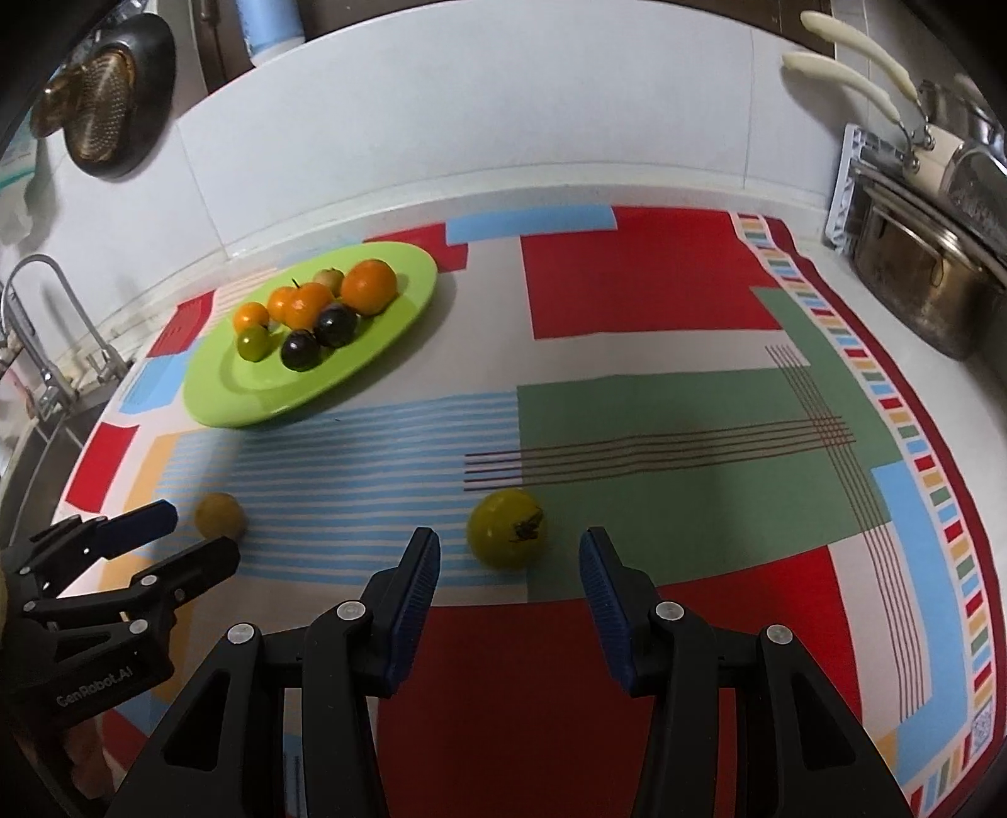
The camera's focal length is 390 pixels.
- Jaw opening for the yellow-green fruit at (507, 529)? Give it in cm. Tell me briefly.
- The yellow-green fruit at (507, 529) is approximately 2.7 cm in width.
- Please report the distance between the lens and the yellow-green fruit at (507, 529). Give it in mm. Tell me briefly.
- Looking through the camera, the yellow-green fruit at (507, 529) is about 125 mm away.
